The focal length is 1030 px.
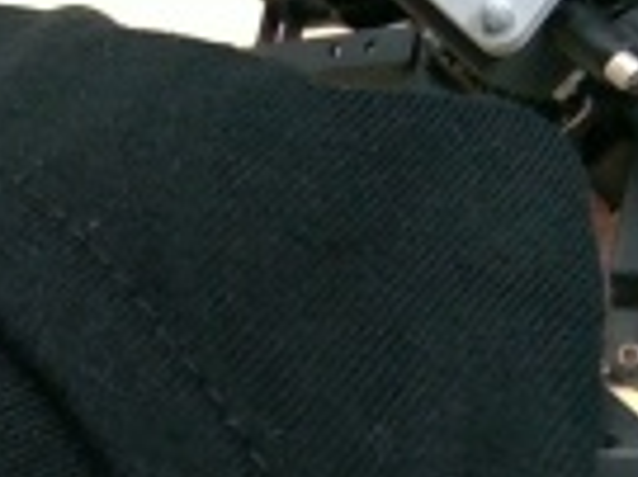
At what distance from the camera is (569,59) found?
238 mm

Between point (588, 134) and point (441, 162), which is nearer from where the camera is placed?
point (441, 162)

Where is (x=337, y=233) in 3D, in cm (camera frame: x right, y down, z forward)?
(0.1, 0.0, 7.8)

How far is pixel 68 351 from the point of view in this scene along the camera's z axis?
0.07 meters

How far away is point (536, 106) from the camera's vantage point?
25.0cm

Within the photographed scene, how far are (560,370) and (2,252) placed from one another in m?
0.04

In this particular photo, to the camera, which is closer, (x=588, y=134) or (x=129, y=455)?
(x=129, y=455)

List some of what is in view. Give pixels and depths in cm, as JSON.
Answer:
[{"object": "ribbed fabric", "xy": [96, 451], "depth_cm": 6.3}]

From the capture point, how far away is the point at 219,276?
0.243 ft

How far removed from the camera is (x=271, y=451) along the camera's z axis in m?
0.07

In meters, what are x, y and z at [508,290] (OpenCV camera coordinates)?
(0.013, 0.004, 0.080)

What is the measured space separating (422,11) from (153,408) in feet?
0.56

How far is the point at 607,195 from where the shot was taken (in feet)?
0.83

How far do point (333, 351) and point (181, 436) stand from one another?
0.01 metres

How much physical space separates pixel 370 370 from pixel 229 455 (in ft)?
0.04

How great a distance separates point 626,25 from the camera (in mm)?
218

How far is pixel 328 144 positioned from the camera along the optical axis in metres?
0.08

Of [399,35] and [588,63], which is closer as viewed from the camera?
[588,63]
